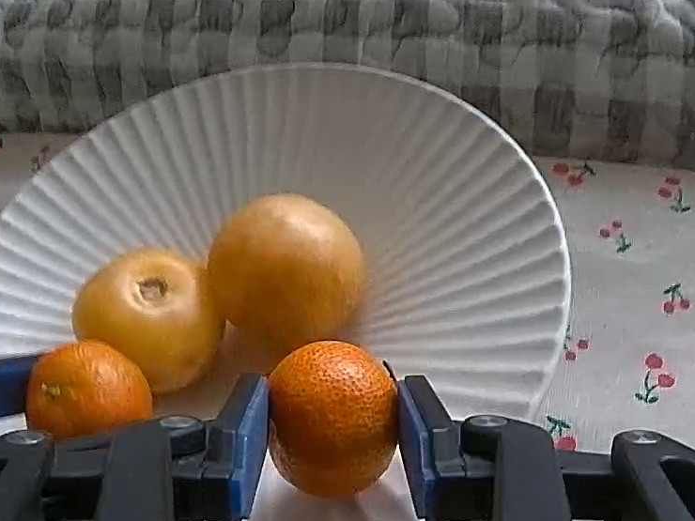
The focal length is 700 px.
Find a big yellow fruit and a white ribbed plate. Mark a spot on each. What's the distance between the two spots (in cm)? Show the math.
Big yellow fruit: pixel (282, 264), depth: about 21.1 cm
White ribbed plate: pixel (455, 217), depth: about 23.0 cm
Offset in the image plane: about 5.8 cm
Depth offset = 23.0 - 21.1 = 1.9 cm
Total distance = sqrt(offset in the image plane^2 + depth offset^2) = sqrt(5.8^2 + 1.9^2) = 6.1 cm
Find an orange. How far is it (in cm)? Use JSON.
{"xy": [334, 416], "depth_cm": 13.4}
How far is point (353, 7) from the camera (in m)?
0.29
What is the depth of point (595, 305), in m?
0.23
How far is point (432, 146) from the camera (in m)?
0.25
